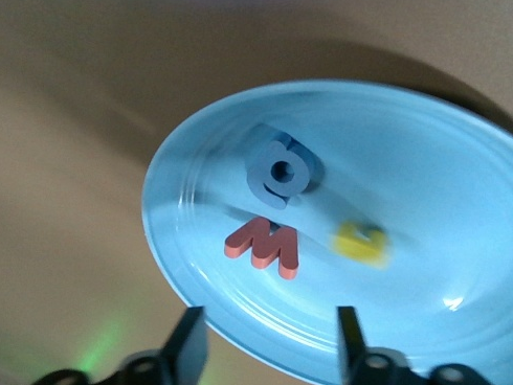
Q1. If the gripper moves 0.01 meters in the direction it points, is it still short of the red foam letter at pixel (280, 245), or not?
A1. yes

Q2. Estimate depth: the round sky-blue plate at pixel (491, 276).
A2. It's 0.178 meters away.

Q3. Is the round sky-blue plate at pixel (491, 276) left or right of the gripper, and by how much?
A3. From here, 0.096 meters right.

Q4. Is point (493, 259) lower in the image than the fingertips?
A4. No.

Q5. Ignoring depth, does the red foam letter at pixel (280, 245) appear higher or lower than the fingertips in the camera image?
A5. The red foam letter at pixel (280, 245) is higher in the camera image.

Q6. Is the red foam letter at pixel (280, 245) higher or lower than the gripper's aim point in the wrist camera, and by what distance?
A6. The red foam letter at pixel (280, 245) is 0.026 meters up.

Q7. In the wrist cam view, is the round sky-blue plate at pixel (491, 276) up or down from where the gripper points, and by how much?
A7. I'd say 0.014 meters up.

